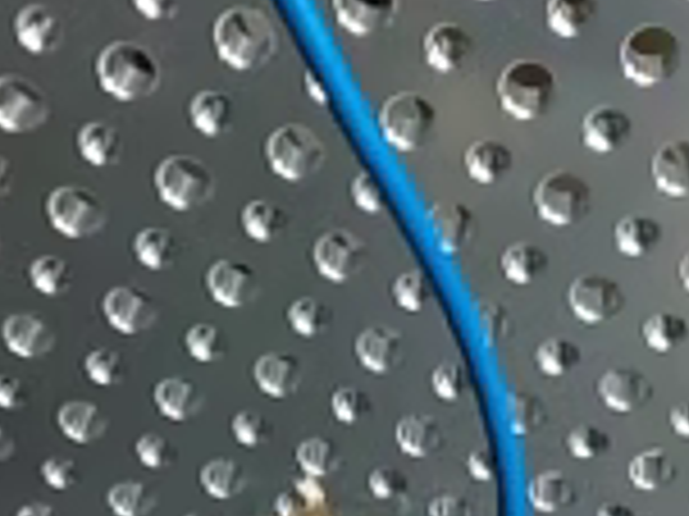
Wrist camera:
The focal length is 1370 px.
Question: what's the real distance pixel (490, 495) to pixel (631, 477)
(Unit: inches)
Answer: 1.1

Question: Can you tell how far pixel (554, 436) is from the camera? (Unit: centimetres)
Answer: 25.3

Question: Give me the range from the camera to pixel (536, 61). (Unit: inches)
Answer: 8.5

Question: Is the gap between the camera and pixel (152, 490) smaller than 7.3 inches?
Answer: no

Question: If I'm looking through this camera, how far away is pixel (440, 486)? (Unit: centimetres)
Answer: 26.3

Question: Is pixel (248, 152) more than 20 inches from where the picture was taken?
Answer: no

